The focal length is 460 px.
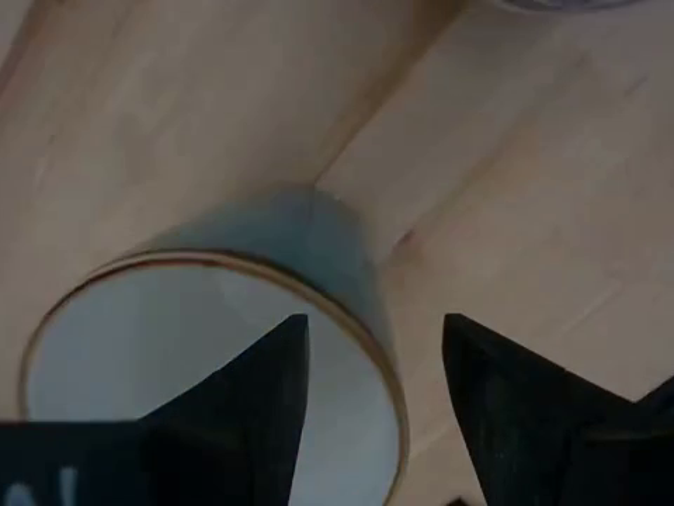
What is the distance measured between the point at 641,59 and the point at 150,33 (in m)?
0.205

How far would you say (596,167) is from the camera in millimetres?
202

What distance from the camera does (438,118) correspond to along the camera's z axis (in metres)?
0.199

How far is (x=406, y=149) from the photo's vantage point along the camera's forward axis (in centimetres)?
20.4

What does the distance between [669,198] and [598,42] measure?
3.07 inches

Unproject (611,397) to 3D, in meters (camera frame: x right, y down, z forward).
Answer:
(0.040, 0.021, 0.065)

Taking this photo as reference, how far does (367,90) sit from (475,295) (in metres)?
0.112

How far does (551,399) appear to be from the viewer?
0.211 feet

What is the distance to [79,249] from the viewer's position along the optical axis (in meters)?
0.233

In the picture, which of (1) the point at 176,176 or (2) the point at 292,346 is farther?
(1) the point at 176,176

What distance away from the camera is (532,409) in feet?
0.216

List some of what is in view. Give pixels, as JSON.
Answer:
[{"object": "teal mug", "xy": [211, 350]}]

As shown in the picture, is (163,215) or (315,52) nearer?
(315,52)

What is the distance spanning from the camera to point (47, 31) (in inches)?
7.67

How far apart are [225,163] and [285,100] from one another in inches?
1.60

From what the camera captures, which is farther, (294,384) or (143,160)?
(143,160)

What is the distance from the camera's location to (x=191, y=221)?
8.77 inches

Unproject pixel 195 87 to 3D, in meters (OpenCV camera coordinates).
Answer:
(-0.062, -0.073, 0.201)
